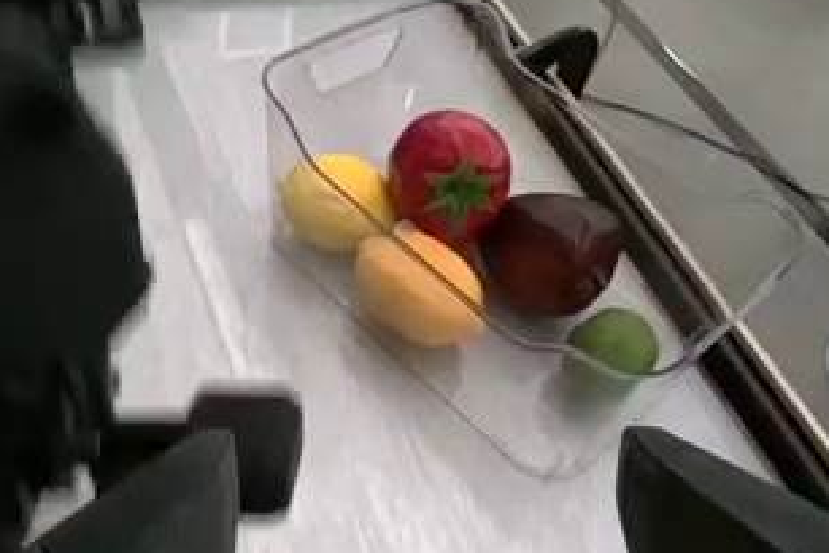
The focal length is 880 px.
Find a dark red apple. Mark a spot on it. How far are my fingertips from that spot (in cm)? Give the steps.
Where the fingertips would meet: pixel (431, 470), depth ≈ 10.9 cm
Dark red apple: pixel (557, 236), depth ≈ 47.7 cm
Ahead = object depth - fingertip depth = 47.7 - 10.9 = 36.8 cm
Right of the fingertips ≈ 10.4 cm
Down from the fingertips ≈ -6.4 cm
Total distance = √(ahead² + right² + down²) = √(36.8² + 10.4² + (-6.4)²) = 38.8 cm
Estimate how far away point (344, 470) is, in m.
0.428
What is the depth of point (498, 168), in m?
0.475
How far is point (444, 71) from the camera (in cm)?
66.5
